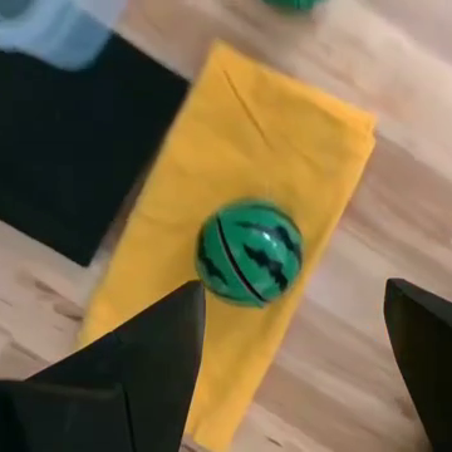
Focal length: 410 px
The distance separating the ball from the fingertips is 0.104 meters.
